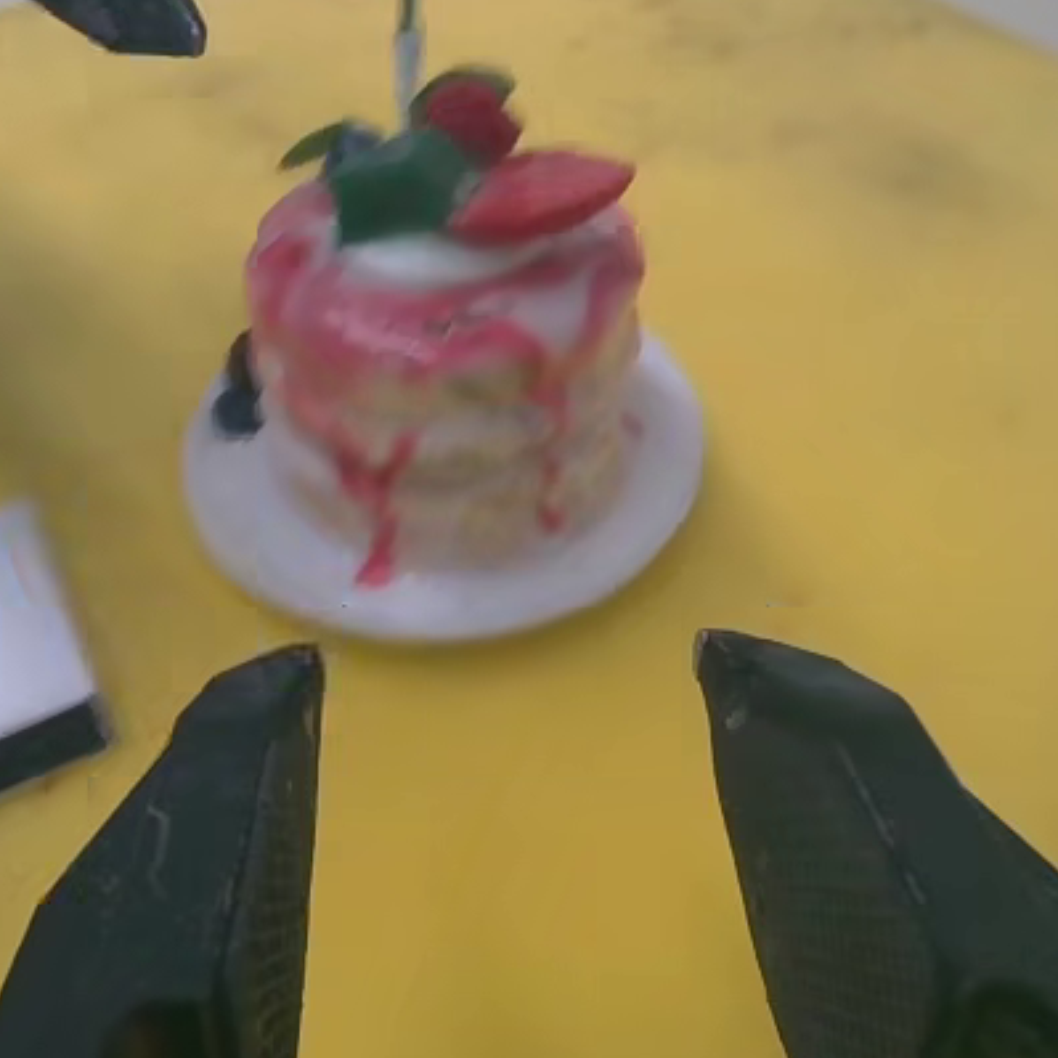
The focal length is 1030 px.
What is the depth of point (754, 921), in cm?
8.9
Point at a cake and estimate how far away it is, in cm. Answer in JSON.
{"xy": [441, 287], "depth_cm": 18.4}
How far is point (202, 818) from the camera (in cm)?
6.8
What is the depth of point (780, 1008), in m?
0.082
